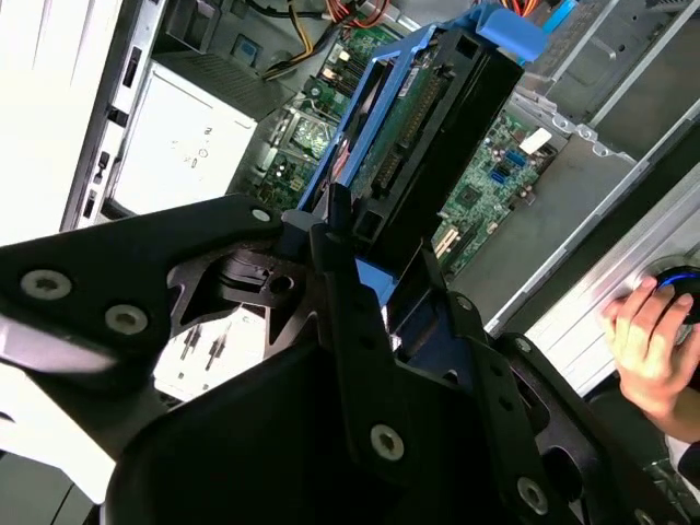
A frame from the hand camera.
Query: The disk at pixel x=432, y=120 nearer to the lens than the spot at x=563, y=457?
Result: Nope
Query: Does the spot at x=98, y=77 sit beyond the 20 centimetres mark from the camera?
Result: Yep
Query: Is the separation between the spot at x=186, y=26 and the camera under 58 centimetres?
Result: Yep
Query: Which of the spot at x=365, y=241 and the spot at x=429, y=374 is the camera farther from?
Result: The spot at x=365, y=241
Query: Length of the straight line joining the spot at x=429, y=374 and the spot at x=98, y=77? No need to be exact.
Result: Roughly 30 centimetres
Query: I want to know how far the spot at x=644, y=365 is from the camera. No need to be exact.
Result: Roughly 48 centimetres
